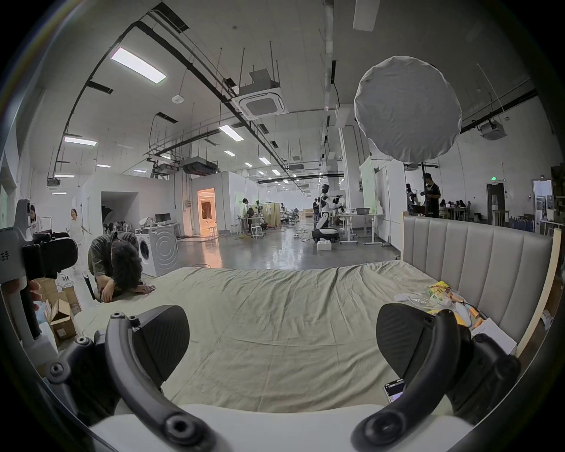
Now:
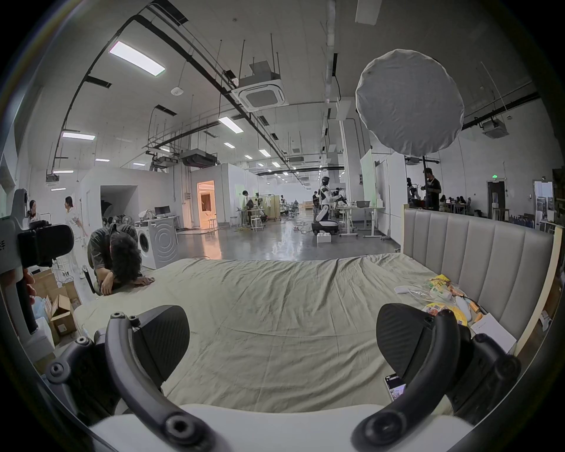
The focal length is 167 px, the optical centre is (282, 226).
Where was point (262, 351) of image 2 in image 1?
[262, 360]
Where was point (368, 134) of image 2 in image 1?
[367, 141]
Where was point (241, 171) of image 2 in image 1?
[242, 179]
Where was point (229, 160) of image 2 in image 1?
[230, 168]
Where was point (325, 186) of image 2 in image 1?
[325, 194]
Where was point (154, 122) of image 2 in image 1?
[155, 130]
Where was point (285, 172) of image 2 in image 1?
[285, 180]
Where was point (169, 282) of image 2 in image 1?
[170, 290]
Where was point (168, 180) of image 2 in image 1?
[169, 187]
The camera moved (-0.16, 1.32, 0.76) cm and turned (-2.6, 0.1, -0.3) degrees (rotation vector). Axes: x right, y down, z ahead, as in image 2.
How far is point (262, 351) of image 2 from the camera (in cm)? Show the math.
In image 1: (262, 360)
Lens distortion: too large to triangulate
Depth by eye ≈ 41.6 cm
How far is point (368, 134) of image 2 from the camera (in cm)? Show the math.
In image 1: (367, 141)
Lens distortion: too large to triangulate
Depth by eye ≈ 522.9 cm
